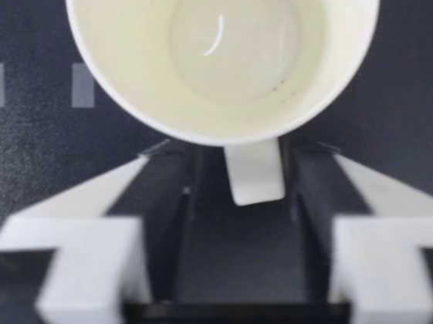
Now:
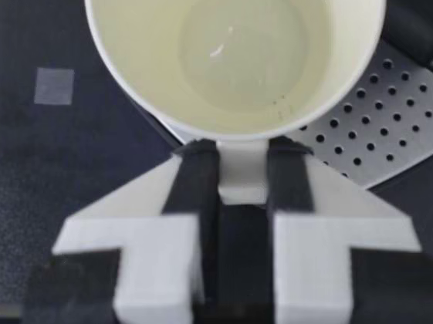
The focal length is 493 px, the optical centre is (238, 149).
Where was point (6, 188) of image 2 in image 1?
out of view
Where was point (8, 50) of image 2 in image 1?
out of view
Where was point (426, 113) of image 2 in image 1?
out of view
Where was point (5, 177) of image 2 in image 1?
out of view
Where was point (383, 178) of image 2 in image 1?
out of view
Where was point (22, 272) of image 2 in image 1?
out of view
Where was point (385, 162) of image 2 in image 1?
out of view
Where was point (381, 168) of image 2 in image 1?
out of view
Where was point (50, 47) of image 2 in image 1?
out of view
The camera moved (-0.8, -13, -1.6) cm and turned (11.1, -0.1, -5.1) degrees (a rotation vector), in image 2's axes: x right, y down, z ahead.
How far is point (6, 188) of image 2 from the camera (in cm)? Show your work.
In image 1: out of view, so can't triangulate
Estimated depth ≈ 24.3 cm
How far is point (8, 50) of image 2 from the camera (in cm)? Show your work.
In image 1: out of view, so can't triangulate
Estimated depth ≈ 25.1 cm
